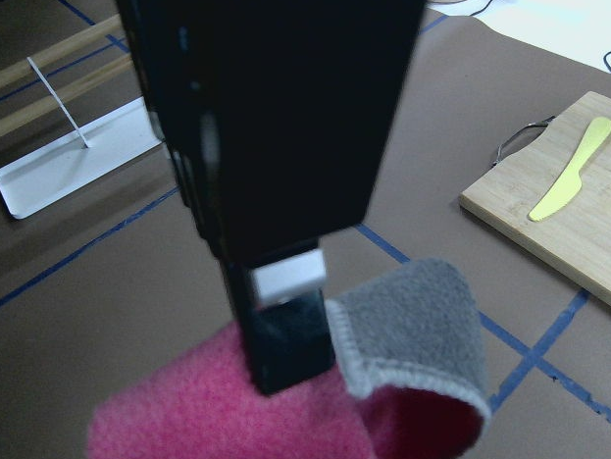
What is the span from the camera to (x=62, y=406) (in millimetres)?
399

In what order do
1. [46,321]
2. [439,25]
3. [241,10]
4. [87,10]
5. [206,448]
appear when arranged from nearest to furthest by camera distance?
[241,10] < [206,448] < [46,321] < [439,25] < [87,10]

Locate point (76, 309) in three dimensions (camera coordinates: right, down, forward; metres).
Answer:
(-0.232, 0.081, 0.461)

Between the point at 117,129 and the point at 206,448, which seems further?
the point at 117,129

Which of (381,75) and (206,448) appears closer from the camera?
(381,75)

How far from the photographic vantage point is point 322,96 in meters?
0.080

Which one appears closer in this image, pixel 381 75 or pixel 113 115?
pixel 381 75

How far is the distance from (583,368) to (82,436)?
414 mm

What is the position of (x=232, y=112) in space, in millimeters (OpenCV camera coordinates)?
(-12, -20, 77)

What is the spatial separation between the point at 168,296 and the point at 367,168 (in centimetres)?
40.0

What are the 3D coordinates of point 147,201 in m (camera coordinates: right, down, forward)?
(-0.189, -0.034, 0.545)

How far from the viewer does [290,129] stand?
83mm

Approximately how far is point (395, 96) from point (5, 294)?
533 millimetres

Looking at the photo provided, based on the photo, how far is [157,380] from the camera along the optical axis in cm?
13.5

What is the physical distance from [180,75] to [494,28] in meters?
0.740

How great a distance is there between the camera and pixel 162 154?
0.597 metres

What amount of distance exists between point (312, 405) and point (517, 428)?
0.277 m

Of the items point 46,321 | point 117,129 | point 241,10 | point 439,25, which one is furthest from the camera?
point 439,25

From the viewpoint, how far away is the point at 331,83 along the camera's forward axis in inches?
3.10

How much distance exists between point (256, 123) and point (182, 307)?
1.297 ft

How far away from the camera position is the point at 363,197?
0.330 ft

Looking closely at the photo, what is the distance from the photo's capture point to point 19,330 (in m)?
0.456

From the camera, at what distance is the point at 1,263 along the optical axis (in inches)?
20.25
